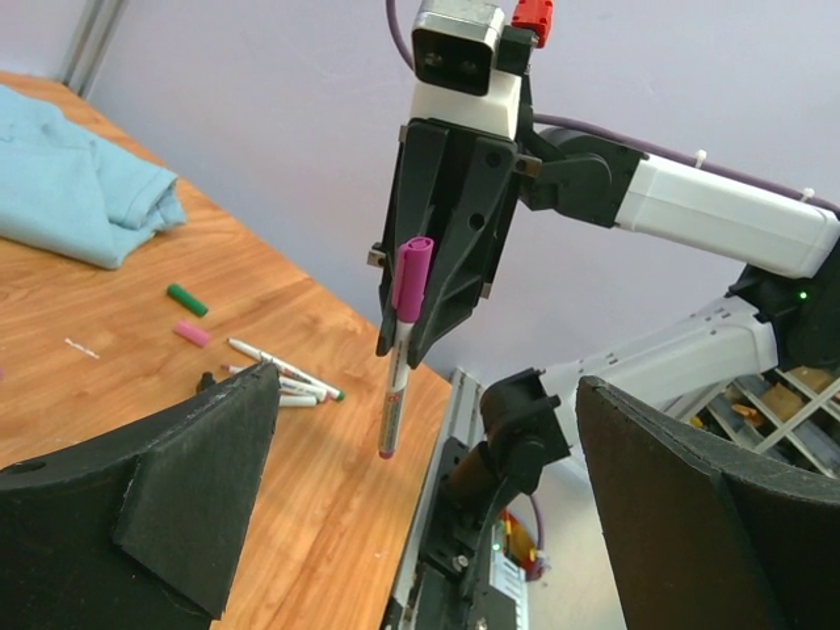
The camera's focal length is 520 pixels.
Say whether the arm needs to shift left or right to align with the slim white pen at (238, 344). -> Left
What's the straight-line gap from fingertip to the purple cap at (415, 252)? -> 90 millimetres
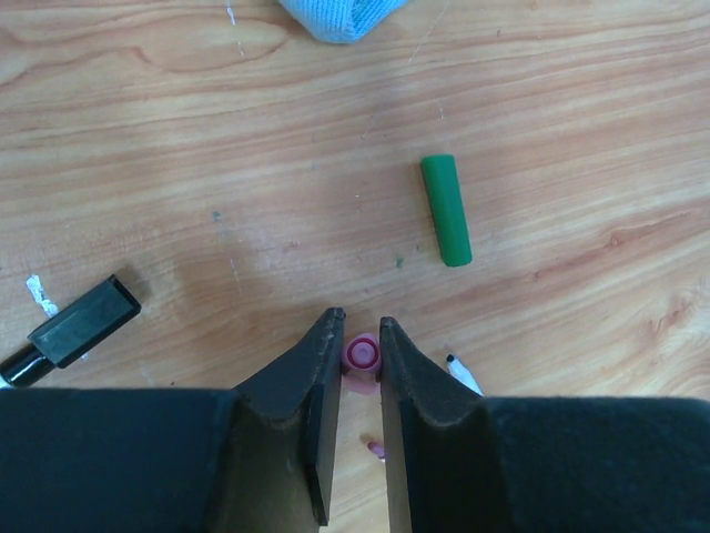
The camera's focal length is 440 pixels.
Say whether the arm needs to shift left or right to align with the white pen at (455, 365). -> Right
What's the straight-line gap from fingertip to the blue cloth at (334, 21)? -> 94 millimetres
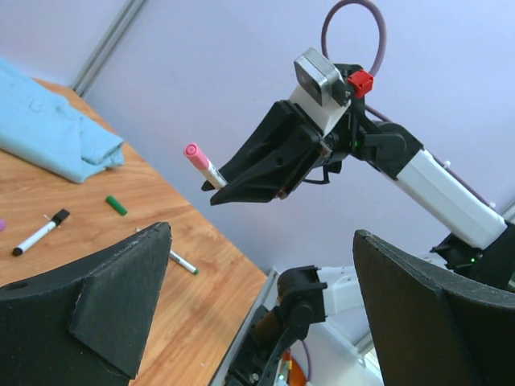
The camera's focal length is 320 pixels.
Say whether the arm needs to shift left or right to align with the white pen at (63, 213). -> Left
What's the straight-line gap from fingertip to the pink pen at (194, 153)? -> 122 millimetres
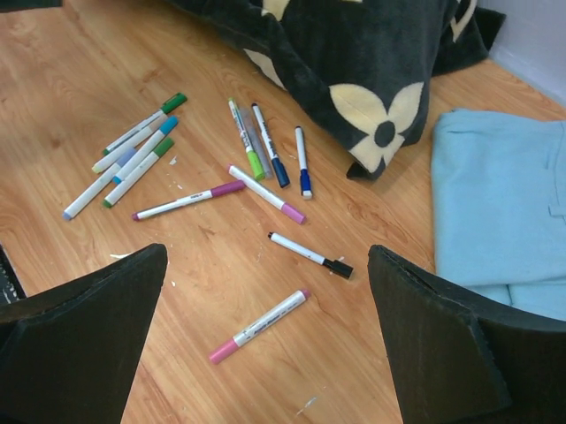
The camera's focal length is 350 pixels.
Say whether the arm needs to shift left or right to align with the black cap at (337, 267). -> Right
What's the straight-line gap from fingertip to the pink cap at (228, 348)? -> 241 millimetres
